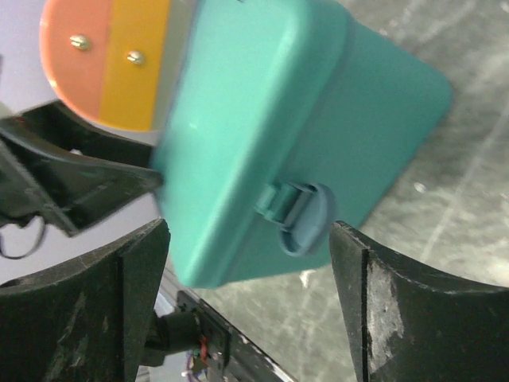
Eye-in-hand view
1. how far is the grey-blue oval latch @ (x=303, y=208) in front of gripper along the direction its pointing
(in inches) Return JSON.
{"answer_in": 1.2}
